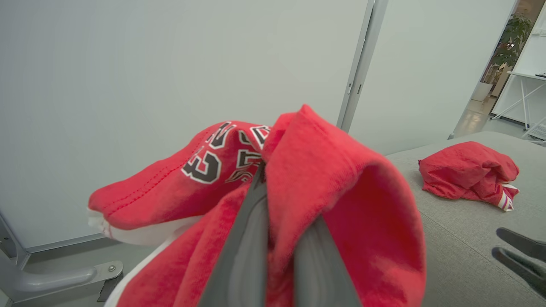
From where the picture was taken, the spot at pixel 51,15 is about 0.324 metres away.
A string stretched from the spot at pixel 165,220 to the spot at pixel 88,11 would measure 0.455 metres.
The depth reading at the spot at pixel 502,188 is 0.394 metres.
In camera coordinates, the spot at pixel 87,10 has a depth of 0.344 metres.
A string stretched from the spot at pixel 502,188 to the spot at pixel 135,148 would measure 0.800 metres.
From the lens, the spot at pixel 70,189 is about 0.463 metres away.
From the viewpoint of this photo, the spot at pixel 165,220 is 0.110 metres away.
